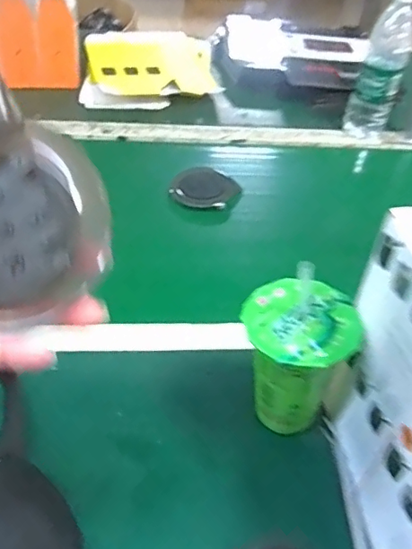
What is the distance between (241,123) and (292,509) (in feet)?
2.111

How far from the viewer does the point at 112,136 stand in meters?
0.820

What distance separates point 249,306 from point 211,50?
0.763 metres

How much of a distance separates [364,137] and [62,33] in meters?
0.507

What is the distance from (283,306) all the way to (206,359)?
0.446 ft

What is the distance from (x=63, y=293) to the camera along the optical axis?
0.742ft

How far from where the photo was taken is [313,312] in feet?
1.345

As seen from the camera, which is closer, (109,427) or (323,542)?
(323,542)

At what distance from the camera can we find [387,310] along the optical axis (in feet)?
1.200

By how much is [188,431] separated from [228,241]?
0.289 meters

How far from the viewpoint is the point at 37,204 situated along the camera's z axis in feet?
0.724

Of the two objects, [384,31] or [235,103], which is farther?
[235,103]

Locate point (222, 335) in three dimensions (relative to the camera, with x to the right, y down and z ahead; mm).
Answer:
(16, 65, 549)

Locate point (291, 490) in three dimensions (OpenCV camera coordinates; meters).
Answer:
(0.069, 0.176, 0.426)

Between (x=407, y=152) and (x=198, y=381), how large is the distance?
584 millimetres

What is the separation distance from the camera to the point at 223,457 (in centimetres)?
45.0

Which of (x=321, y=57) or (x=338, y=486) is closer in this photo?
(x=338, y=486)

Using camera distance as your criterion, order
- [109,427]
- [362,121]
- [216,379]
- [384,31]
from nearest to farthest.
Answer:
[109,427] < [216,379] < [384,31] < [362,121]

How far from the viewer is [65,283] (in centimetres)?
22.5

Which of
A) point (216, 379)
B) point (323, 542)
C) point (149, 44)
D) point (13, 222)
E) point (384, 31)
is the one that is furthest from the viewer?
point (149, 44)

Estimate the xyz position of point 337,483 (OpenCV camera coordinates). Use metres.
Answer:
(0.107, 0.172, 0.434)

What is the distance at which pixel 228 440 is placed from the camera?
1.512 feet

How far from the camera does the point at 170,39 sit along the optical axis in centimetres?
103.1
